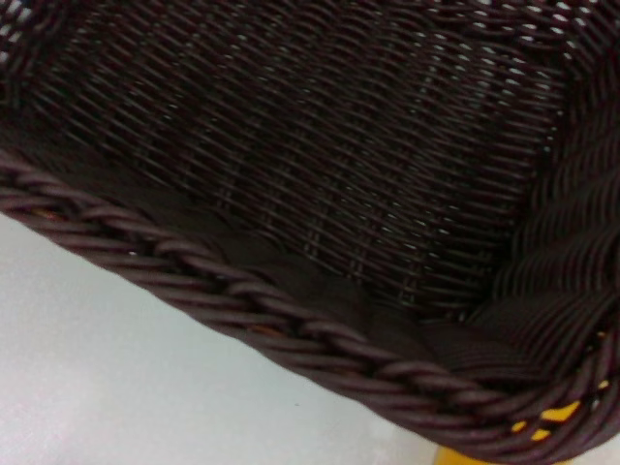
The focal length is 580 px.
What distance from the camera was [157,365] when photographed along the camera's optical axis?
0.839 feet

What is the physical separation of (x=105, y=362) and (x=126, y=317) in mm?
21

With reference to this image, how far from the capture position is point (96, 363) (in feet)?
0.841

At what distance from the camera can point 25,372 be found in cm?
25.5

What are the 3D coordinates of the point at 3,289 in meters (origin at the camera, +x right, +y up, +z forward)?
(-0.140, -0.025, 0.265)

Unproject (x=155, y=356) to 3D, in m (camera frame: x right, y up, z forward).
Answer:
(-0.070, -0.053, 0.257)

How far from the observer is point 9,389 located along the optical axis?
9.95 inches

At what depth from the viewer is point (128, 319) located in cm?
26.1

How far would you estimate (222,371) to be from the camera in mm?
255

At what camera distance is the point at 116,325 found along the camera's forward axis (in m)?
0.261

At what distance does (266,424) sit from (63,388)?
0.291ft

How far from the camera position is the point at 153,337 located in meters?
0.259

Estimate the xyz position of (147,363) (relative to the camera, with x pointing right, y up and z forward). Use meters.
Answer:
(-0.073, -0.056, 0.256)

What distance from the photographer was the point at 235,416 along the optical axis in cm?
25.0

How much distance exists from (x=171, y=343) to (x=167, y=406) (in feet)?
0.086
